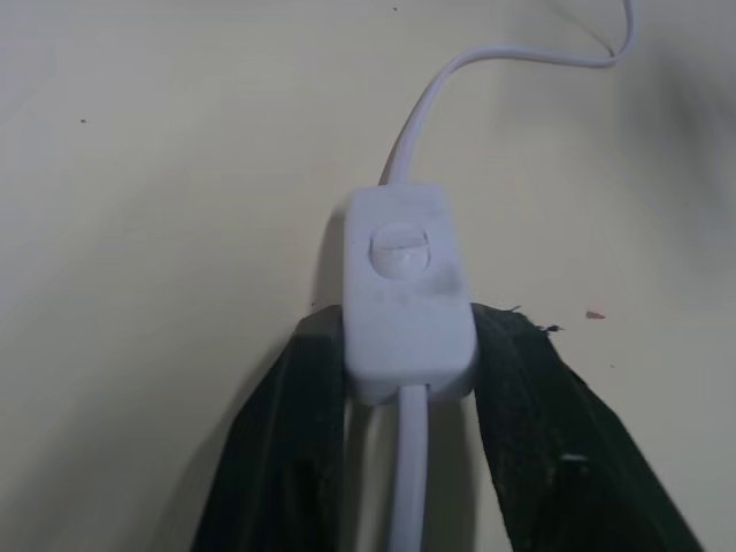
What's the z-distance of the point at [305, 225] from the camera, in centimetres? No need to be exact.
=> 11
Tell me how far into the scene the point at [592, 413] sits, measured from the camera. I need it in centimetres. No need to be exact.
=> 7
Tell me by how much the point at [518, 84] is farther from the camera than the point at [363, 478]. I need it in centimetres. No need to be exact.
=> 11
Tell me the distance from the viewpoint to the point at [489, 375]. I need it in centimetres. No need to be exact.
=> 8
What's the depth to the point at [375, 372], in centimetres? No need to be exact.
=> 8
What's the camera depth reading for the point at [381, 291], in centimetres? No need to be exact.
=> 9
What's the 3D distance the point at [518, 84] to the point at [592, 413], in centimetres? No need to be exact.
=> 16
